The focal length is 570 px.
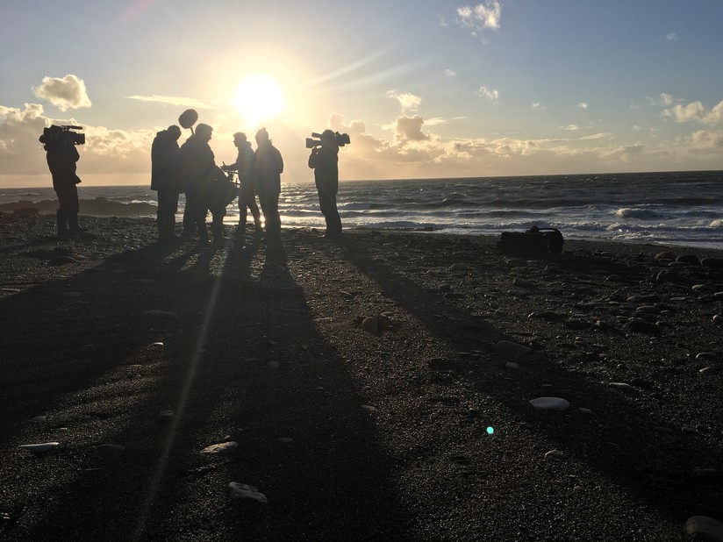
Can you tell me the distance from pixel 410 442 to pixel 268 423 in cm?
65

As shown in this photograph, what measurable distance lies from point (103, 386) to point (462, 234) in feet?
46.1

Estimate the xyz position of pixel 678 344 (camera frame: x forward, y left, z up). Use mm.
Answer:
(4123, -2292, -530)

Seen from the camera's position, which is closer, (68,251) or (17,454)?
(17,454)

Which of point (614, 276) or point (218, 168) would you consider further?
point (218, 168)

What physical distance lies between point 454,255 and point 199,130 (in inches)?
194

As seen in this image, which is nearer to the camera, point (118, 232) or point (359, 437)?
point (359, 437)

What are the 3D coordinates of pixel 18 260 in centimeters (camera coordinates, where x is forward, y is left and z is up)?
(716, 430, 14)

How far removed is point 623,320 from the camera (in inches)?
190

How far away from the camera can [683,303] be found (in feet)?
18.6

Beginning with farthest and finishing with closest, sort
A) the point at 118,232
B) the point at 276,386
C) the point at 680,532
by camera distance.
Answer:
the point at 118,232 → the point at 276,386 → the point at 680,532

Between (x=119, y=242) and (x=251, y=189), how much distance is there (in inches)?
120

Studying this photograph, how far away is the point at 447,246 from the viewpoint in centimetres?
1146

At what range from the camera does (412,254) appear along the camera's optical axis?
396 inches

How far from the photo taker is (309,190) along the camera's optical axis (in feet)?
229

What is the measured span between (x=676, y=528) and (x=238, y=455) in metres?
1.58

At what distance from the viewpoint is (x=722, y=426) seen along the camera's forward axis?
2.68 metres

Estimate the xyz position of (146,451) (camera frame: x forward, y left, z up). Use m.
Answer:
(2.29, 0.87, -0.72)

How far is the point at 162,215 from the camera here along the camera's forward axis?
10643mm

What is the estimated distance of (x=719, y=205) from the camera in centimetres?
2714

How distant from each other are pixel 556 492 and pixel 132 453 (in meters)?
1.63

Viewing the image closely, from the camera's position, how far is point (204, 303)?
5.17 m

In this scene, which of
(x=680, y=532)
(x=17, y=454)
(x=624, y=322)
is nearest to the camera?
(x=680, y=532)
